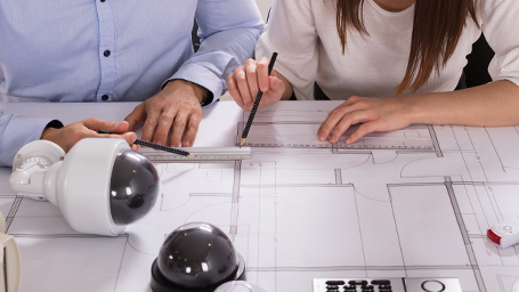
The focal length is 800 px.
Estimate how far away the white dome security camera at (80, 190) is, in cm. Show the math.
Edge pixels: (10, 182), (159, 190)
True size ≈ 20.6 cm
Apparent size = √((159 − 10)² + (190 − 182)²) = 149 px
Distance from the camera = focal length × true size ÷ apparent size = 800 × 20.6 ÷ 149 = 110.6 cm
